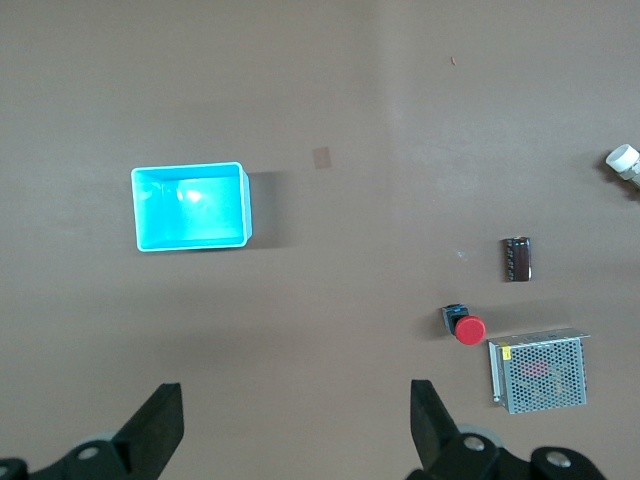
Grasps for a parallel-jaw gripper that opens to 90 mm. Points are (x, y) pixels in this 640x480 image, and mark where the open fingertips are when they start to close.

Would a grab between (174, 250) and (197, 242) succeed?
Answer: No

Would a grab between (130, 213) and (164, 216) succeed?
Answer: Yes

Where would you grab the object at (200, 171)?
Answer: [[192, 187], [208, 152]]

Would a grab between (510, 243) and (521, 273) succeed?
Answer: No

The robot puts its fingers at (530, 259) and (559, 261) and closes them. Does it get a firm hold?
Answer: No

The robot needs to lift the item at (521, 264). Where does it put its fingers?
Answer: [[499, 260], [532, 257]]

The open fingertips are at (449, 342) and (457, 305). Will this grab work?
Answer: Yes

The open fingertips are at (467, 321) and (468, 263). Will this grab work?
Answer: No

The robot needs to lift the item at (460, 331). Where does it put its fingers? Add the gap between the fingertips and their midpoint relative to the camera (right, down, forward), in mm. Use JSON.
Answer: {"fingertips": [[448, 341], [476, 308]], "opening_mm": 58, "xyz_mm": [190, 109, 525]}

